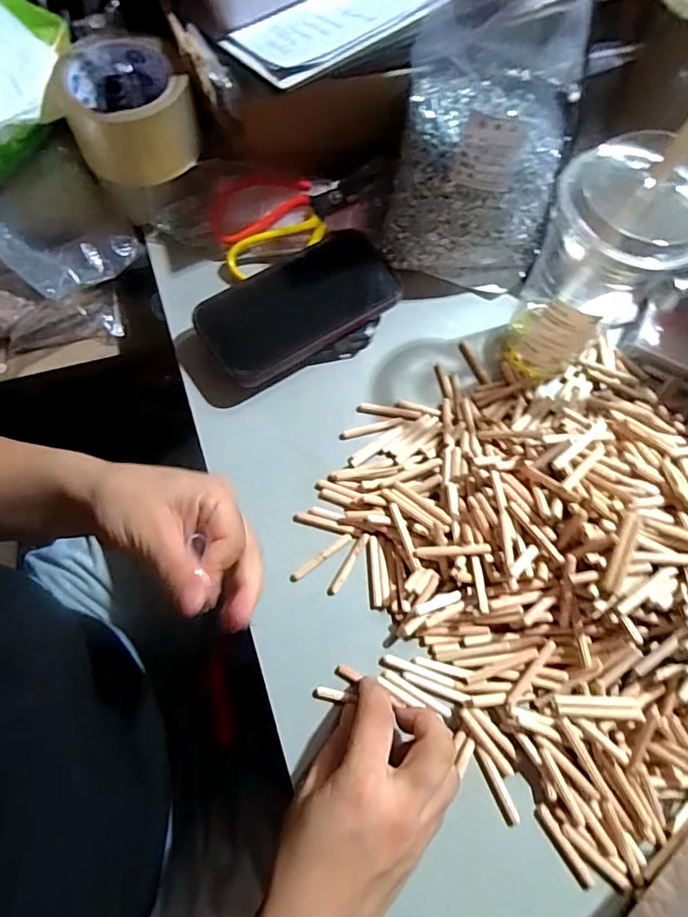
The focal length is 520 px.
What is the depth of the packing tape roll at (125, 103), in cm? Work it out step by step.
Endpoints: (127, 34), (128, 191)
Actual size ~ 12.4 cm
Size in pixels = sqrt((128 - 127)**2 + (191 - 34)**2) = 157 px
Distance from the camera = focal length * actual size / size in pixels = 520 * 12.4 / 157 = 41.1 cm
